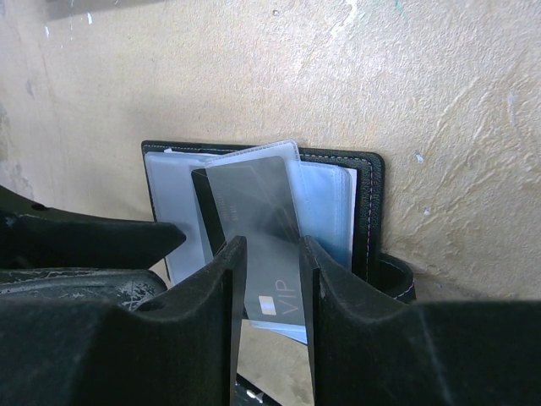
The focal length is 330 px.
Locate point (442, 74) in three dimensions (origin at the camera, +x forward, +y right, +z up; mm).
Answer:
(101, 51, 41)

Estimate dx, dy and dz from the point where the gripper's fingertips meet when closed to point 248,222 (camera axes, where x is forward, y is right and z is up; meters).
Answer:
(0.012, -0.012, 0.008)

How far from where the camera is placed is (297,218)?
14.5 cm

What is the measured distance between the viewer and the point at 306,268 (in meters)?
0.118

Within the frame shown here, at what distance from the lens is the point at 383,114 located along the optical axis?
0.117 metres

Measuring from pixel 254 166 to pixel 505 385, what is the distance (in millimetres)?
128

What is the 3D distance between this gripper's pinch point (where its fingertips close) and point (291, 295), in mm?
31

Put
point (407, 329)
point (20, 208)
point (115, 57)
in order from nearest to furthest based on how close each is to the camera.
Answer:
point (407, 329) → point (20, 208) → point (115, 57)

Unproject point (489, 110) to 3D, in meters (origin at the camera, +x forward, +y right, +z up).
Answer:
(0.097, 0.063, 0.029)

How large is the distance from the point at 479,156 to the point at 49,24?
30.1 cm

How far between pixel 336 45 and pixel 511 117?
61 millimetres

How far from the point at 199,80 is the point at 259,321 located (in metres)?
0.129

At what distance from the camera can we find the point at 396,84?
4.36 inches

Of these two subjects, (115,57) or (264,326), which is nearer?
(264,326)

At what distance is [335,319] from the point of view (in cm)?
6.2

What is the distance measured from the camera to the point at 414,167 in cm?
11.6

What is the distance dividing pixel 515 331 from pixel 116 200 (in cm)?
28.6

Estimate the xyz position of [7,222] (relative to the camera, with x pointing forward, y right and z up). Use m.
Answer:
(0.171, -0.140, -0.008)

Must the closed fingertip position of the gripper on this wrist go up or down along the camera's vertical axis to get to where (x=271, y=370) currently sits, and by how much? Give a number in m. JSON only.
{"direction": "down", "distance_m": 0.088}

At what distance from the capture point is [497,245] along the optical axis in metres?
0.107

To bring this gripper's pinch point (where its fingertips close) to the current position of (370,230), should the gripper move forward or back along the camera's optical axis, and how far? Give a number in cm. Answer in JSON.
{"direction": "back", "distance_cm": 2.2}

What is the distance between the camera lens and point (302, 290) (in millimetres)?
144

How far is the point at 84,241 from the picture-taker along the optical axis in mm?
179

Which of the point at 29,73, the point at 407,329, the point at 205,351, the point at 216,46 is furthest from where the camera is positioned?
the point at 29,73

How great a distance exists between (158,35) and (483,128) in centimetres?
16.3

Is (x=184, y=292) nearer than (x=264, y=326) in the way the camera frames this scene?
Yes

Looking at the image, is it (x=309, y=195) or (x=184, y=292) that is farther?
(x=309, y=195)
